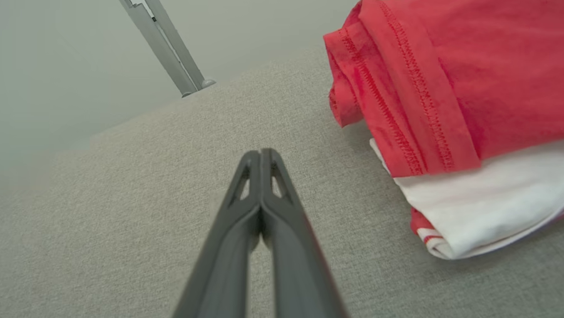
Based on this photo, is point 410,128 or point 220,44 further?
point 220,44

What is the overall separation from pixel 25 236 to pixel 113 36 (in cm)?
50.2

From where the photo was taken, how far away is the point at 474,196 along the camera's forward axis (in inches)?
6.80

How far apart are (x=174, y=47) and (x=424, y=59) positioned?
65.3 centimetres

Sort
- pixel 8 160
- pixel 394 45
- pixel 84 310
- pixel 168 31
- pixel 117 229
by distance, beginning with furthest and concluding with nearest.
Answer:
1. pixel 8 160
2. pixel 168 31
3. pixel 117 229
4. pixel 84 310
5. pixel 394 45

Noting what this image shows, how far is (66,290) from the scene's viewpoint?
0.255 metres

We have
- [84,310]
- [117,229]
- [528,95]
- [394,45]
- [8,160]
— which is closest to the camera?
[528,95]

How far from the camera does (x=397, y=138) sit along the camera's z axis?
0.631ft

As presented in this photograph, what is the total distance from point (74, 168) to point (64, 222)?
11.3 cm

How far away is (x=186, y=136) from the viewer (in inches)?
14.08

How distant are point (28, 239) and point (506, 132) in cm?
43.8

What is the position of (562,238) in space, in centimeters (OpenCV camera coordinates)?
(14.7, 4.1, 17.5)

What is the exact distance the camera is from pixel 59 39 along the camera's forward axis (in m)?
0.637

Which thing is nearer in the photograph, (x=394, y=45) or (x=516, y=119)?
(x=516, y=119)

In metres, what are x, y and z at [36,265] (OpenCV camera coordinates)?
(-0.243, 0.107, 0.287)

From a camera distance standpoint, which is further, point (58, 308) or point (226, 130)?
point (226, 130)

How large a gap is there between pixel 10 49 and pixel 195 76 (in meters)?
0.435

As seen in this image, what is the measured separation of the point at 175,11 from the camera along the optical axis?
2.131 feet

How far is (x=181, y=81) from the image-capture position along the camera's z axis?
0.757 m

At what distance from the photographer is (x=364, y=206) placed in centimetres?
22.2

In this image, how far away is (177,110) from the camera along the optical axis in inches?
16.72

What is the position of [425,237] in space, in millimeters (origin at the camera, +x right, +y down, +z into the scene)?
(73, 40, 169)

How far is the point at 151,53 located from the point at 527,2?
69.8 centimetres
